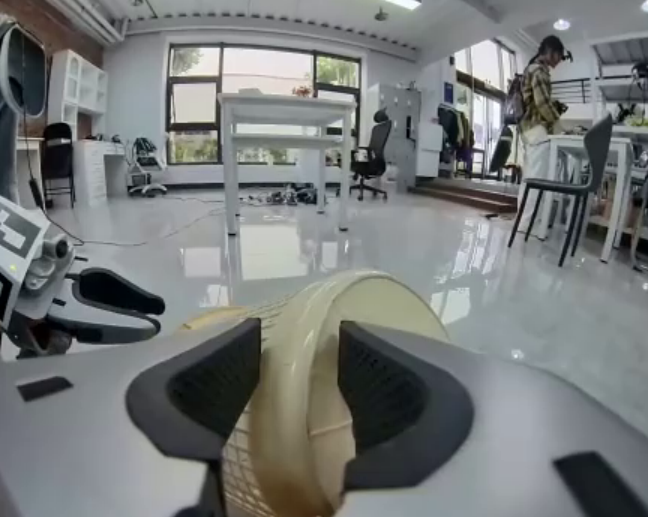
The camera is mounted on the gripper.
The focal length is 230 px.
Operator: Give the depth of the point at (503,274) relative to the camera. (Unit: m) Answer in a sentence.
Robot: The camera is 0.92 metres from the point at (503,274).
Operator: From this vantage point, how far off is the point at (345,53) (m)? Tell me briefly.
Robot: Around 3.17 metres.
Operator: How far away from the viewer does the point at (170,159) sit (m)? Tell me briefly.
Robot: 3.14 metres or so.
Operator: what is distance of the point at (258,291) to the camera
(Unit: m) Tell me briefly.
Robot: Close to 0.74 metres.
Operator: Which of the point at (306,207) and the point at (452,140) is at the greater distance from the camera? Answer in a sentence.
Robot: It's the point at (452,140).
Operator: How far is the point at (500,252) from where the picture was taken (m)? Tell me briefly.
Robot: 1.17 metres from the camera.
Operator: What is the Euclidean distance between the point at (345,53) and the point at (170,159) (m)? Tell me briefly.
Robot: About 3.79 metres, straight-line.
